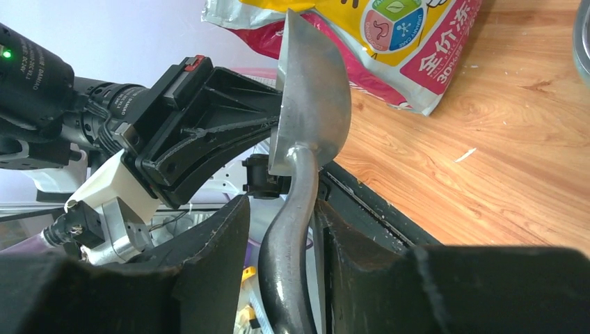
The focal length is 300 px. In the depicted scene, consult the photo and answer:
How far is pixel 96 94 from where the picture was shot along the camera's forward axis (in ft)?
0.740

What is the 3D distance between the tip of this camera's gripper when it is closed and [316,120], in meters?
0.045

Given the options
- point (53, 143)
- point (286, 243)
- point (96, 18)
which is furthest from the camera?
point (96, 18)

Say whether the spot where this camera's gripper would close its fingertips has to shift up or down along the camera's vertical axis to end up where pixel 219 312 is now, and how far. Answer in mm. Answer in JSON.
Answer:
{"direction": "down", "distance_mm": 30}

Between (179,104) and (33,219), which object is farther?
(33,219)

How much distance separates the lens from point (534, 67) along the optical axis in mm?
298

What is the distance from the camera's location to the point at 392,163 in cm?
45.3

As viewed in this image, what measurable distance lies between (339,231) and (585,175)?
0.295 meters

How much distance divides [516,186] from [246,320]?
0.799 metres

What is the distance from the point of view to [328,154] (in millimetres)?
164

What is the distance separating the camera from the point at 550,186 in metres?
0.282

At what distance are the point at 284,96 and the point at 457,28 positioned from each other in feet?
0.865

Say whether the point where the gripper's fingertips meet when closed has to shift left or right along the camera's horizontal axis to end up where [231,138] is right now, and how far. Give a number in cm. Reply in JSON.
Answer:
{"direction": "left", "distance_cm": 3.8}

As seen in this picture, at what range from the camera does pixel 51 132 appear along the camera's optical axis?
0.237 m

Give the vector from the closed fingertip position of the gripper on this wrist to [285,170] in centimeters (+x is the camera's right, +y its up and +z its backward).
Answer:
(0.2, 1.5, -1.3)

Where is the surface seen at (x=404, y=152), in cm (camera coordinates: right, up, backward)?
(16.4, 1.9, -43.5)

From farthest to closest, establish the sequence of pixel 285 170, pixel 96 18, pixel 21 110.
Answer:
pixel 96 18 > pixel 21 110 > pixel 285 170

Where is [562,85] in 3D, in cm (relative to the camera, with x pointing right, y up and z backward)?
(25.5, 7.5, -27.8)

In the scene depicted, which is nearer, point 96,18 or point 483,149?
point 483,149

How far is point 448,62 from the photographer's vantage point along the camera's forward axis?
0.335m

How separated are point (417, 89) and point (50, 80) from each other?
34.8 centimetres

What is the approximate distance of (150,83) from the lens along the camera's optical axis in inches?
28.84

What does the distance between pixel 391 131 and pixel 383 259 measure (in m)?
0.418

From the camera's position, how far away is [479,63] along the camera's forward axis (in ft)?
1.135

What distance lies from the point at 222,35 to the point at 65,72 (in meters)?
0.600

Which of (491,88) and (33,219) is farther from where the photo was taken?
(33,219)

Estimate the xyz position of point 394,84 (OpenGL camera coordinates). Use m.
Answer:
(0.119, 0.093, -0.344)
